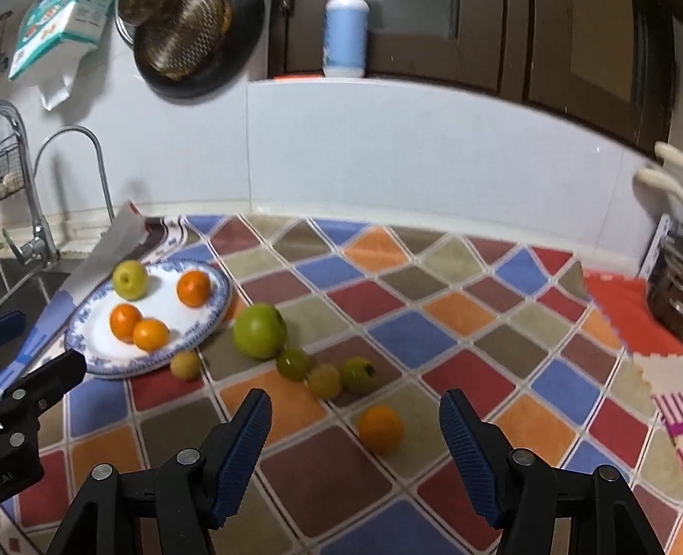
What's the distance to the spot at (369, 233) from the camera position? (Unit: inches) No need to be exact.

17

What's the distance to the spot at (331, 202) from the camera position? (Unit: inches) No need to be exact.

18

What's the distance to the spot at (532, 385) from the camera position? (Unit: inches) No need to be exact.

10

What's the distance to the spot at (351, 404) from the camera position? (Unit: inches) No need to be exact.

9

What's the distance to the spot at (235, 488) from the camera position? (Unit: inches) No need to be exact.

3

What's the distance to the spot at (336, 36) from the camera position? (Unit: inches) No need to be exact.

14

